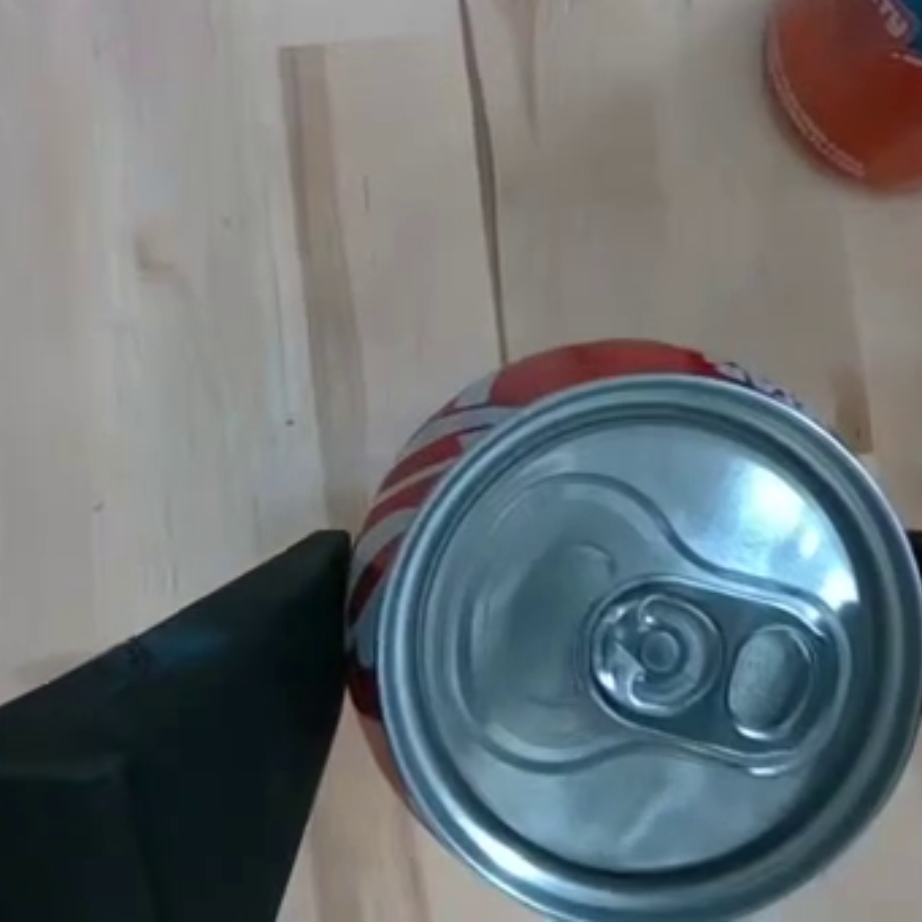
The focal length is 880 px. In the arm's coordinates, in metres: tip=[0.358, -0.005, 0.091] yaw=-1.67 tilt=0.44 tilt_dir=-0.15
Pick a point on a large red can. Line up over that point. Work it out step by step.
Large red can: pixel (636, 634)
Going straight down, the gripper lands at: (647, 578)
Gap right in the picture ≈ -0.004 m
Gap up in the picture ≈ -0.003 m
Picture right, in the arm's axes = (cos(yaw), sin(yaw)) = (cos(-1.67), sin(-1.67)) = (-0.099, -0.995)
Picture up, in the arm's axes = (-sin(yaw), cos(yaw)) = (0.995, -0.099)
Move = gap right × picture right + gap up × picture up = -0.004 × (-0.099, -0.995) + (-0.003) × (0.995, -0.099) = (-0.003, 0.004) m
Goal = tip + move = (0.358, -0.005) + (-0.003, 0.004) = (0.355, -0.001) m
Length of the move = √((-0.003)² + 0.004²) = 0.005 m
Already lined up (within 0.02 m)? 0.005 < 0.02, so yes
